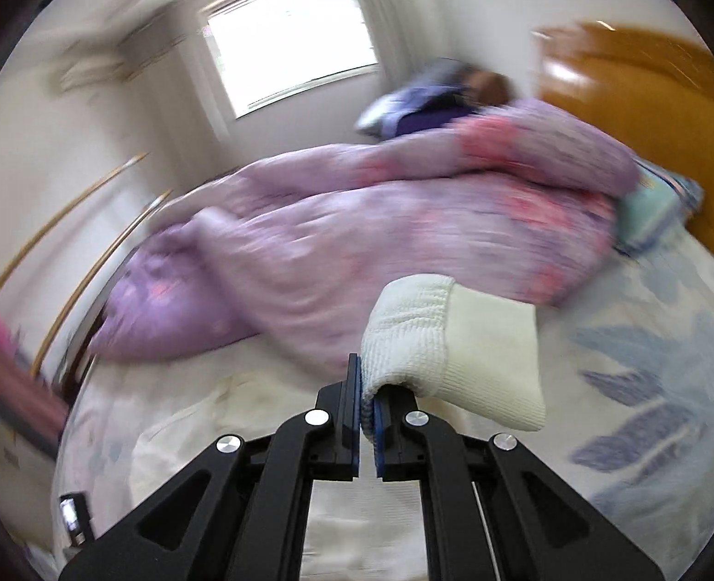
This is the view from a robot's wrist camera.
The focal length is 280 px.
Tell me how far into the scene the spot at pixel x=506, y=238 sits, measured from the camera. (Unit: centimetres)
38.1 cm

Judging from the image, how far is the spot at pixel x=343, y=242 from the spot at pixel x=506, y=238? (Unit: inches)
10.7 in

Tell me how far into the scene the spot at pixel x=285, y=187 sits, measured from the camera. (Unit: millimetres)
827 mm

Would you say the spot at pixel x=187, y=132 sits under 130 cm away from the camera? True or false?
False

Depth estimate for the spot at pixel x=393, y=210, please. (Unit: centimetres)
50.4 cm

